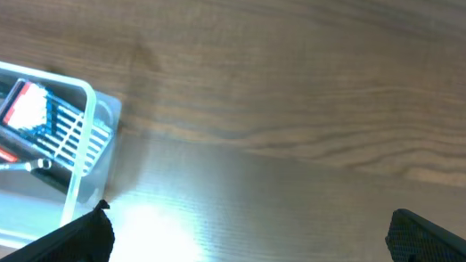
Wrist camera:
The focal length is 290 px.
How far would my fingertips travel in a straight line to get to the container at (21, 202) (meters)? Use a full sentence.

The straight-line distance between the gripper tips and the container at (21, 202) is 0.439 m.

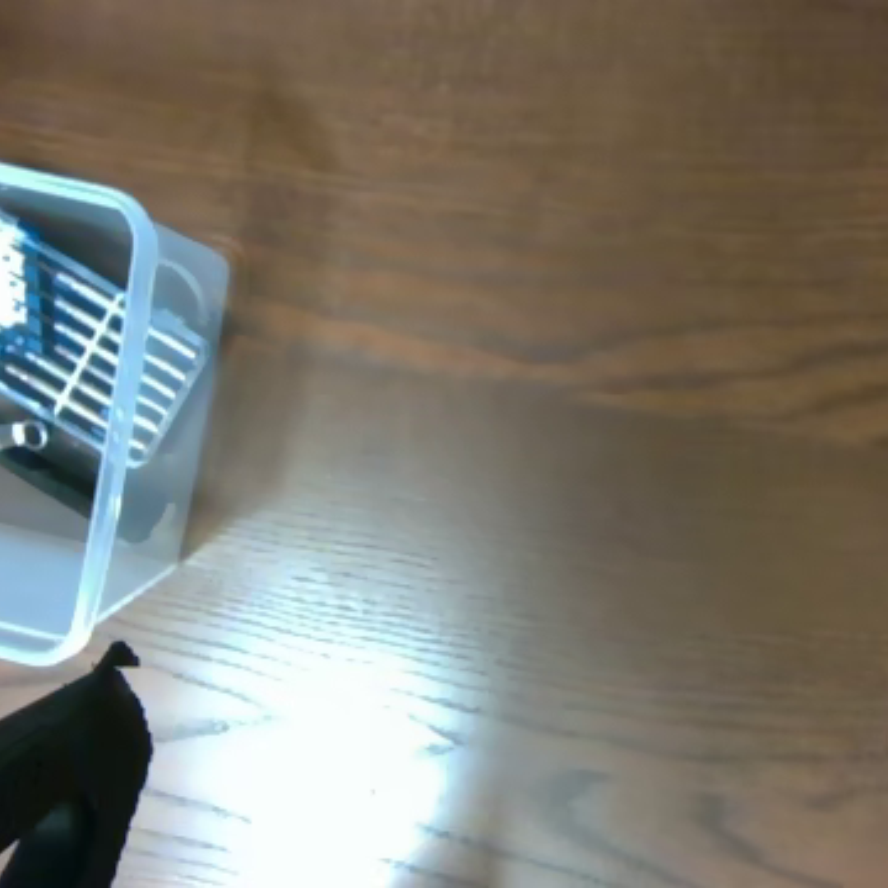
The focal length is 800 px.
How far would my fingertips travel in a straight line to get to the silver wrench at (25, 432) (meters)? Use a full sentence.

The straight-line distance between the gripper tips and the silver wrench at (25, 432) is 0.381 m.

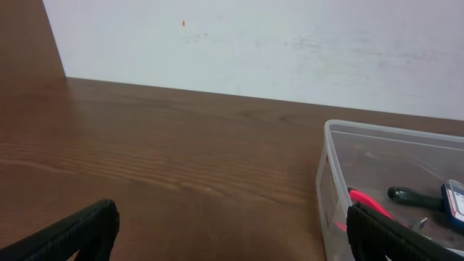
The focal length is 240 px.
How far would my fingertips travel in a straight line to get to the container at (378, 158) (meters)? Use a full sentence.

The straight-line distance between the gripper tips and the container at (378, 158) is 0.313 m.

